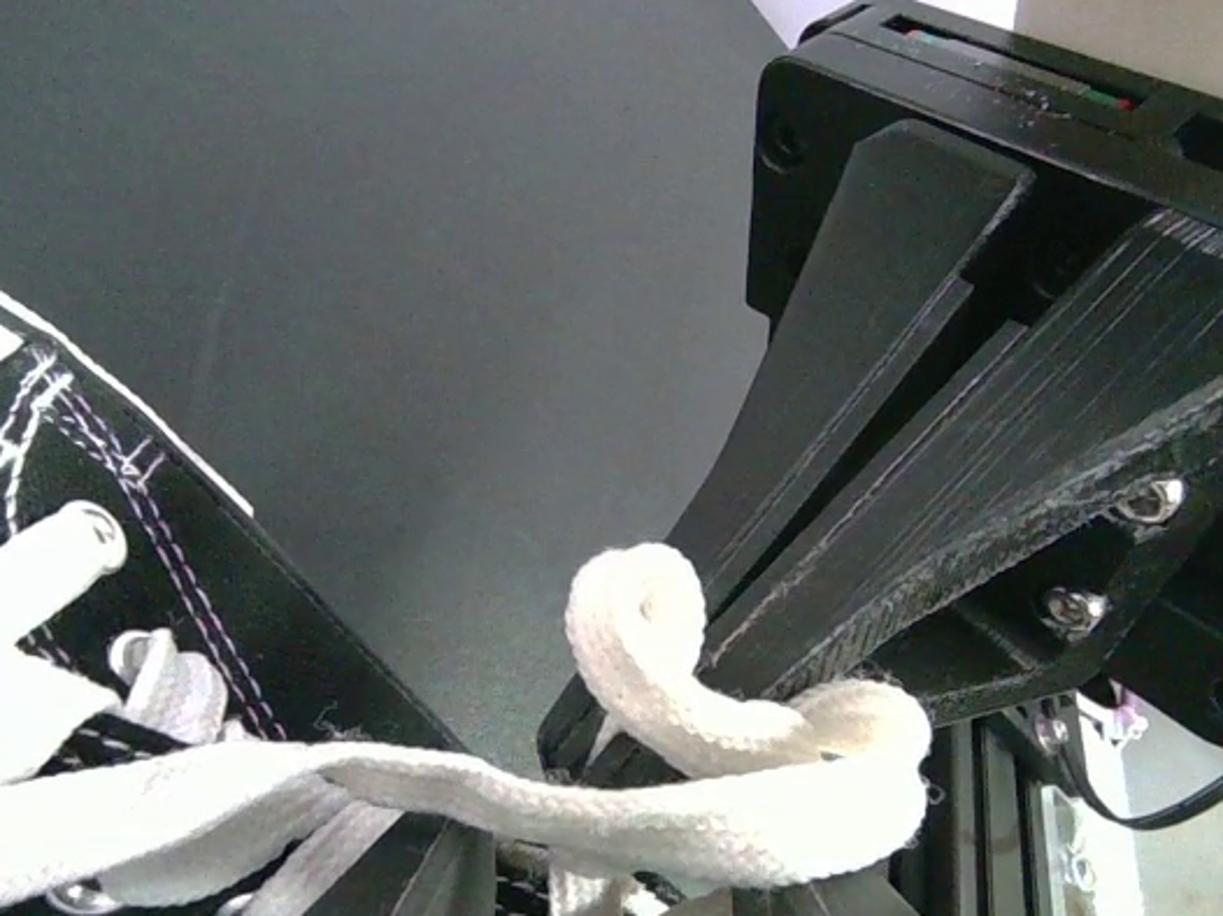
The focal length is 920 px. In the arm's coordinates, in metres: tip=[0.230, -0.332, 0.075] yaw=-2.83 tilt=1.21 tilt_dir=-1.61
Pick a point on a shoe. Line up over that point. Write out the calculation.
Shoe: at (173, 833)
Spot straight below the gripper: (613, 832)
Offset right in the image: about -0.041 m
Offset up in the image: about -0.006 m
Image right, in the arm's axes = (cos(yaw), sin(yaw)) = (cos(-2.83), sin(-2.83)) = (-0.952, -0.307)
Image up, in the arm's axes = (-sin(yaw), cos(yaw)) = (0.307, -0.952)
Move = offset right * image right + offset up * image up = -0.041 * (-0.952, -0.307) + (-0.006) * (0.307, -0.952) = (0.037, 0.018) m
Goal = tip + move = (0.230, -0.332) + (0.037, 0.018) = (0.267, -0.314) m
Length of the move = sqrt(0.037^2 + 0.018^2) = 0.041 m
Lined up to begin with (within 0.02 m)? 0.041 >= 0.02, so no
